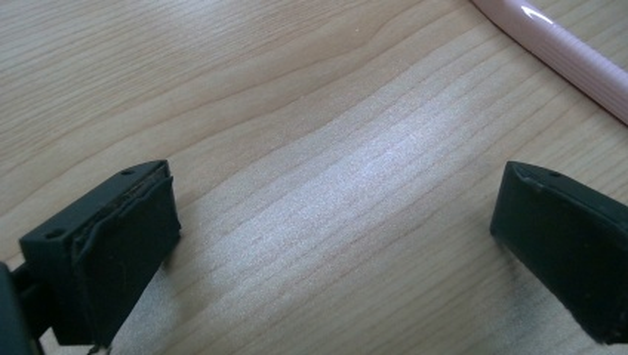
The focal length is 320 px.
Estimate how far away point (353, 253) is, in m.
0.096
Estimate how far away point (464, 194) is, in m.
0.103
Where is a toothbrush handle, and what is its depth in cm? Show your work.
Location: (563, 56)
Edges: (547, 64), (571, 34)
Apparent size = sqrt((571 - 547)^2 + (64 - 34)^2) = 38 px
True size ≈ 1.4 cm
Depth = focal length * true size / apparent size = 320 * 1.4 / 38 = 11.8 cm
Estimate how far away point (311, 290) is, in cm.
9.2
